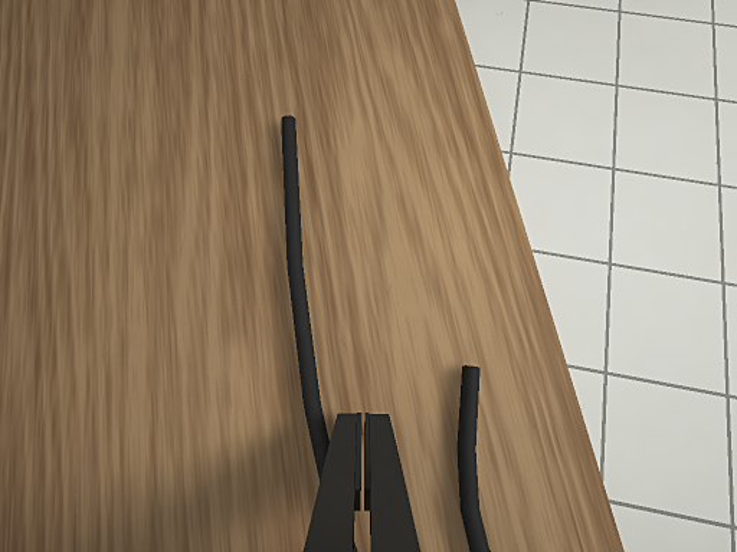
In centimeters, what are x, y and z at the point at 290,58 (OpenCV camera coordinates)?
(-3.5, -9.8, 20.0)

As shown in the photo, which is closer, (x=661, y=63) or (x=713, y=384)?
(x=713, y=384)

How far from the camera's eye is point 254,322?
16.5 centimetres

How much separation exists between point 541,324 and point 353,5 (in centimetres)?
16.7

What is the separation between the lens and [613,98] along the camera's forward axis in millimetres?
193

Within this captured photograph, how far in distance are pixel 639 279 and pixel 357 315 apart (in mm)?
108

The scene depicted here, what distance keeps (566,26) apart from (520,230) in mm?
107

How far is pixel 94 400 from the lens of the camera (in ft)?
0.519

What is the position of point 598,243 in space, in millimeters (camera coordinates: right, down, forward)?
(90, -13, 174)

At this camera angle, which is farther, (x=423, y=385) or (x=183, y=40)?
(x=183, y=40)

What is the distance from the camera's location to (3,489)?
0.150 metres

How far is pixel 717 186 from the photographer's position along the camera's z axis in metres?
0.180

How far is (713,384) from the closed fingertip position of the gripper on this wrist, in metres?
0.124

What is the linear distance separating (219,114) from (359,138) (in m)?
0.062

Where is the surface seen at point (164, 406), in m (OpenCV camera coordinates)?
(-0.072, 0.046, 0.157)

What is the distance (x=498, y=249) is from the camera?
172mm

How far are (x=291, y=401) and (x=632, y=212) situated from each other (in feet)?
0.495

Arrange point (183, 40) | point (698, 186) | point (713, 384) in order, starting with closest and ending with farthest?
point (713, 384) < point (698, 186) < point (183, 40)

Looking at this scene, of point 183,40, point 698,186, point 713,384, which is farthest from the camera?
point 183,40

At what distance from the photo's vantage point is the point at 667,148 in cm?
18.5

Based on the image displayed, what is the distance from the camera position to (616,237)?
0.174 m

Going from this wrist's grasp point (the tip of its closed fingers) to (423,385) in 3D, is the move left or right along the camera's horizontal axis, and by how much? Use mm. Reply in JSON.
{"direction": "right", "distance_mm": 21}

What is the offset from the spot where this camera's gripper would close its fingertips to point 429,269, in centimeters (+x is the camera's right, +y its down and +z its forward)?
(2.5, -5.1, 2.1)

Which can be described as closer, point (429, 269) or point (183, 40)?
point (429, 269)

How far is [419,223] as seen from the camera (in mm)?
176

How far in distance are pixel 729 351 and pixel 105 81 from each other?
275mm
